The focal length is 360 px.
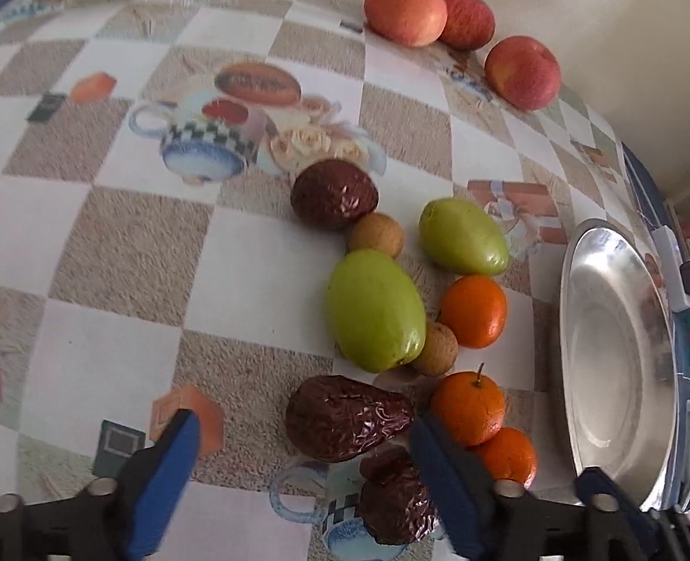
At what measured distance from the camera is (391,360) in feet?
0.443

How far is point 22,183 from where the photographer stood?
12.8 cm

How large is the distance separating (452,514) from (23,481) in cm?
16.2

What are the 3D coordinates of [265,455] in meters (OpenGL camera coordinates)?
(-0.031, -0.070, -0.131)

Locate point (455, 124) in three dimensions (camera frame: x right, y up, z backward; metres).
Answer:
(0.083, 0.116, -0.241)

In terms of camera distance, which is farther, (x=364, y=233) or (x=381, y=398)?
(x=364, y=233)

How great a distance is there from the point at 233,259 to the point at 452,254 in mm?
104

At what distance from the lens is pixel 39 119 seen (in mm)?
140

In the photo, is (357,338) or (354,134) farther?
(354,134)

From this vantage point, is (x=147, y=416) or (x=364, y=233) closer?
(x=147, y=416)

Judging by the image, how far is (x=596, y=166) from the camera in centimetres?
35.4

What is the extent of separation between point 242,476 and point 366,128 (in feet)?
0.655

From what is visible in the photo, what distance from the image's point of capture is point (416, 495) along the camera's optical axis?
0.117m

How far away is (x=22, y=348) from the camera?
106mm

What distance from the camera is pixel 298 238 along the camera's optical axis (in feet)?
0.561

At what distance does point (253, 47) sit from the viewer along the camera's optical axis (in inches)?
8.11

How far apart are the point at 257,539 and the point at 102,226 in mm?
155

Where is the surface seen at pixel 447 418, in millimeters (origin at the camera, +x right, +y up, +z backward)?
(45, -58, -143)

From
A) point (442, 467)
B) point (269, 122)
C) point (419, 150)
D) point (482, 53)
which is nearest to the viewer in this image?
point (442, 467)

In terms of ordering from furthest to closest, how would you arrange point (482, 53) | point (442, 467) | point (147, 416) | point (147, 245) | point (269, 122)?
point (482, 53)
point (269, 122)
point (147, 245)
point (147, 416)
point (442, 467)

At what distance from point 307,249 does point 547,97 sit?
0.293 m

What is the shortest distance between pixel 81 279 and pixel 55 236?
2.9 cm

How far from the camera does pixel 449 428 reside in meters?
0.143
